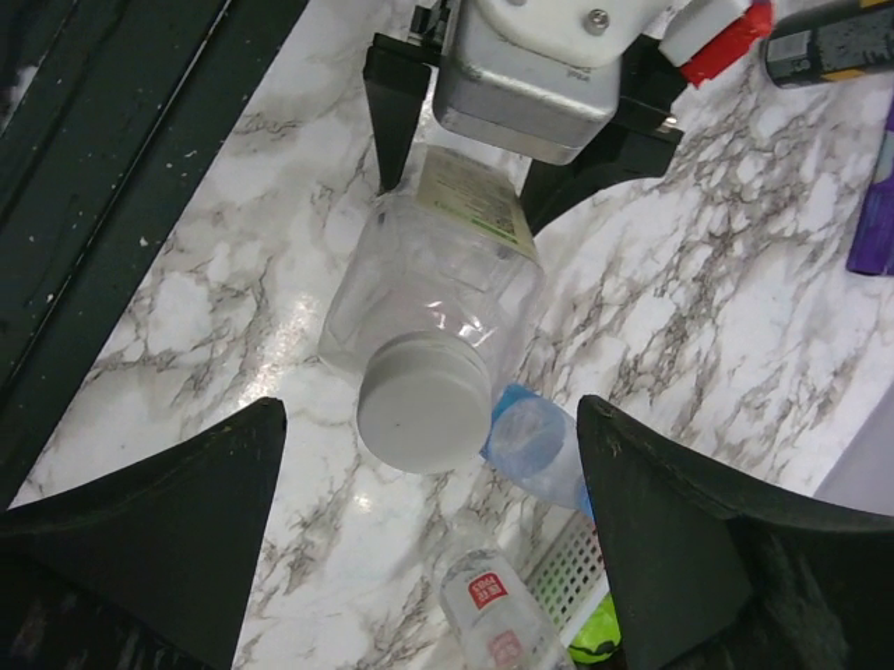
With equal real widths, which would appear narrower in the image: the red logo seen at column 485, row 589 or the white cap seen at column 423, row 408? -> The red logo
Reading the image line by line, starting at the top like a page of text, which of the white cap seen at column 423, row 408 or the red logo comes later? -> The red logo
